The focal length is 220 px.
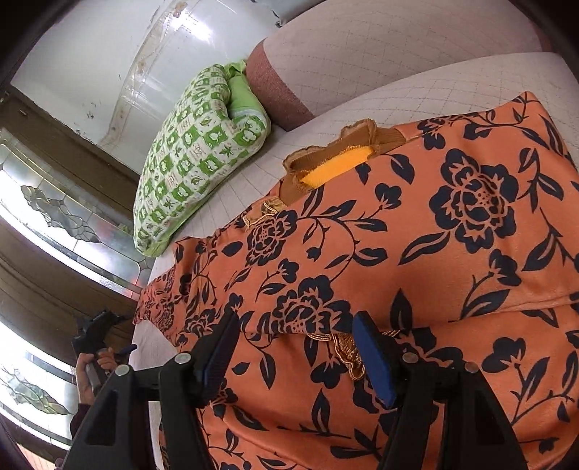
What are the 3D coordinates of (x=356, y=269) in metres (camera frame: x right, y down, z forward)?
(0.045, 0.011, 0.152)

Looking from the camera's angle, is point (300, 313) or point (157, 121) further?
point (157, 121)

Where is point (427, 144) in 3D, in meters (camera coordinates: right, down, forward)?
(0.114, -0.093, 0.146)

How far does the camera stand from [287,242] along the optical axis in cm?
20.6

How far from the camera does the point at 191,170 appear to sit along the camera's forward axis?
39.5cm

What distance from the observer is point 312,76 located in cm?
32.1

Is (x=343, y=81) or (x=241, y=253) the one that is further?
(x=343, y=81)

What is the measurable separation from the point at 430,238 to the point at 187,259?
1.048 ft

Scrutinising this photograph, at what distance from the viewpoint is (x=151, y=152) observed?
44.8cm

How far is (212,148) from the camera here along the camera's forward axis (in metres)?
0.365

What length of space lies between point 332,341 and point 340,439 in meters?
0.072

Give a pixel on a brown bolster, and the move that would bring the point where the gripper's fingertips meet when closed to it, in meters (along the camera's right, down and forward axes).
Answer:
(279, 90), offset (-0.029, -0.372, 0.235)

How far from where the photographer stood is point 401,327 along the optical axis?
0.116m

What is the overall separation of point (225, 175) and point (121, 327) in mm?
856

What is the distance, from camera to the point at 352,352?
0.435 feet

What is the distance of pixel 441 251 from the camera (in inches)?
4.62

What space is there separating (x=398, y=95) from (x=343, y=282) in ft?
0.967

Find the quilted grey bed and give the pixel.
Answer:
[452, 83]

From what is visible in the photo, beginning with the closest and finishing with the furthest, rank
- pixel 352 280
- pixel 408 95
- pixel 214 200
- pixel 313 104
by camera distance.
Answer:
pixel 352 280, pixel 408 95, pixel 313 104, pixel 214 200
